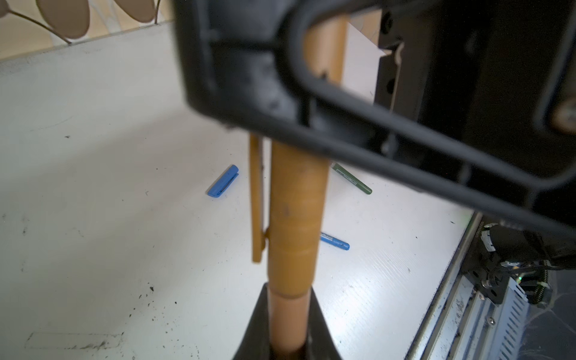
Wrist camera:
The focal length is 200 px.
Report the point-to-point distance between the surface at [219, 319] and the surface at [523, 305]. Answer in a sentence. The distance is about 48.8 cm.
depth of the surface at [219, 319]
Tell me briefly. Close to 24.3 cm.
Depth of the surface at [523, 305] from the viewer? Tell me briefly. 33.6 cm.
How far away from the viewer does the surface at [59, 94] sit? Answer in a sentence. I'd say 31.7 cm.
please estimate depth for the surface at [58, 341]
Tell me briefly. 20.7 cm from the camera.
